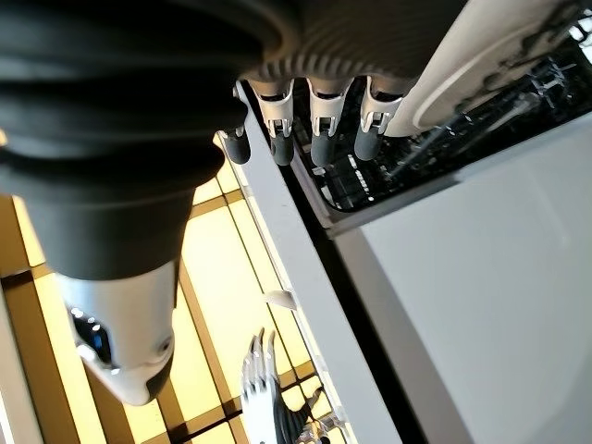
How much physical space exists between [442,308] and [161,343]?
0.294m

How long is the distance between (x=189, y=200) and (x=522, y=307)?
14.66 inches

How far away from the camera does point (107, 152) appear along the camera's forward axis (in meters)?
0.050

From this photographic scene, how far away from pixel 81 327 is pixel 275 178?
0.776 feet

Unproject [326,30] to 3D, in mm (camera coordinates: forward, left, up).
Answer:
(60, -9, 42)

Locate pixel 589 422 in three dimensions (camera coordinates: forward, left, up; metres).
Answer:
(0.296, -0.317, -0.190)

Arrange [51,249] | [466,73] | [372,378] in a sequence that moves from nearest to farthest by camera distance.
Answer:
1. [51,249]
2. [466,73]
3. [372,378]

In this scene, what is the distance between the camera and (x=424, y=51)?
7.0cm

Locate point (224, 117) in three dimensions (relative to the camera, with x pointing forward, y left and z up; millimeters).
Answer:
(60, 12, 25)

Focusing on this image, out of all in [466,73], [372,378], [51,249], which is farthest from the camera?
[372,378]

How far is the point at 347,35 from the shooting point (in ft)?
0.203

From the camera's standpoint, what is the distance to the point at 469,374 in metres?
0.293

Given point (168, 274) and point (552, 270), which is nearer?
point (168, 274)

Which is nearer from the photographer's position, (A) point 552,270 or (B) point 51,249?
(B) point 51,249

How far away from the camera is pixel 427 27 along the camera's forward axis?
64mm

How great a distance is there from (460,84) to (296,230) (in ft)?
0.546

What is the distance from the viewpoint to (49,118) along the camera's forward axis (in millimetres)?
47

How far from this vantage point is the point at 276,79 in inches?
2.85

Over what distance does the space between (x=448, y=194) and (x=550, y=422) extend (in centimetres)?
25.0

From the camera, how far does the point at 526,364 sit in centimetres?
29.9

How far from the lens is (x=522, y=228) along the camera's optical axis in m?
0.323

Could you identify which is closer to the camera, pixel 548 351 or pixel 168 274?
pixel 168 274

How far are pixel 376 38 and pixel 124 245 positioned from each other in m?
0.069
